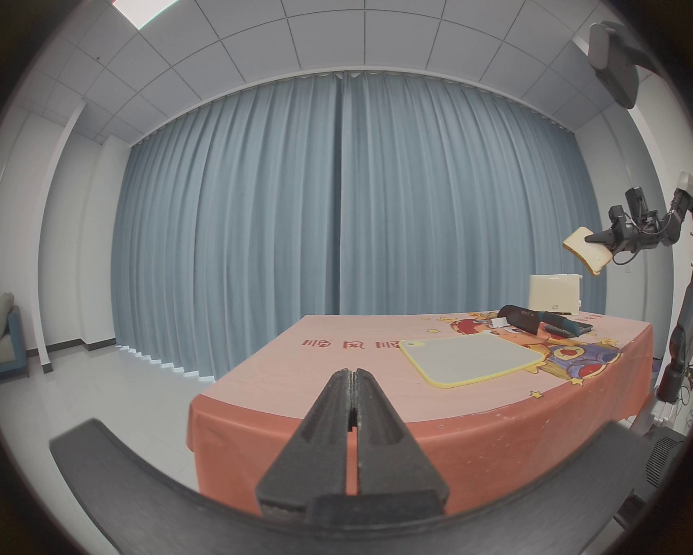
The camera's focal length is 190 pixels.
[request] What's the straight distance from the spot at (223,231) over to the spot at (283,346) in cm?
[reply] 131cm
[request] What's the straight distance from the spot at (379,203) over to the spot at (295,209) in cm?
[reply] 57cm
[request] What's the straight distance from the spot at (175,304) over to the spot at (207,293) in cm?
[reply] 43cm
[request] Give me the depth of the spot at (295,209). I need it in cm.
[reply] 121cm
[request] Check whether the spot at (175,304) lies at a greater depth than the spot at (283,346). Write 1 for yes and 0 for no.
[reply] 1
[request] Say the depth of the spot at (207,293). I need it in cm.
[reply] 127cm
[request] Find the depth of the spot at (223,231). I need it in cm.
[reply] 128cm
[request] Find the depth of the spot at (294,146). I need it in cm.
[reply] 123cm
